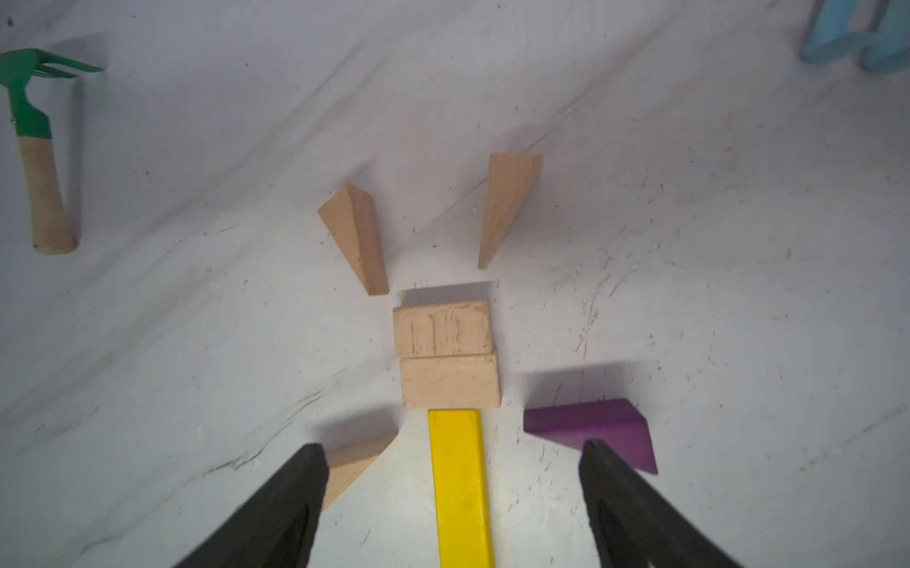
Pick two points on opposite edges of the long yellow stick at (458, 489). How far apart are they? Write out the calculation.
Physical size ~ 3.2 cm
Opposite edges: (435, 491), (487, 487)
Size in the image = sqrt((487 - 435)**2 + (491 - 487)**2) = 52 px
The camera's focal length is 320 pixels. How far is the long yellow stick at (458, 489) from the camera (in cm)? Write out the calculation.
Distance = focal length * physical size / size in the image = 320 * 3.2 / 52 = 19.7 cm
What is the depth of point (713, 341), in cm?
17.4
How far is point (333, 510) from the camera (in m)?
0.221
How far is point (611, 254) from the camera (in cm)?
18.7
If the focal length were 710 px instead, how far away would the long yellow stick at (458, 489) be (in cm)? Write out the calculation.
Distance = focal length * physical size / size in the image = 710 * 3.2 / 52 = 43.7 cm
